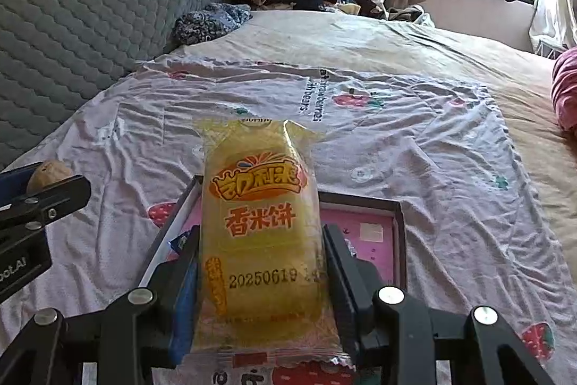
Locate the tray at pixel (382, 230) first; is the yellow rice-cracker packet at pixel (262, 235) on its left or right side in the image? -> left
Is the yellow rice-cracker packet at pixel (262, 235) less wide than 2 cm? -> No.
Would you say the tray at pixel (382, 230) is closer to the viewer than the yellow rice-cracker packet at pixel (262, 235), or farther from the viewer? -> farther
